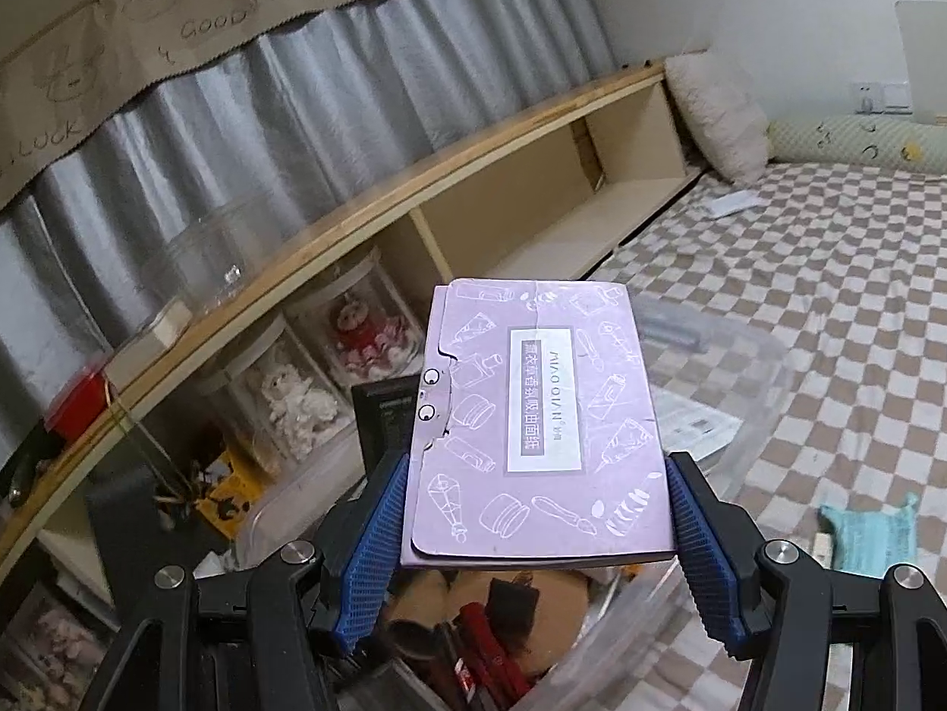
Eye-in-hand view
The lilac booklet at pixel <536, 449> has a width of 62 mm.
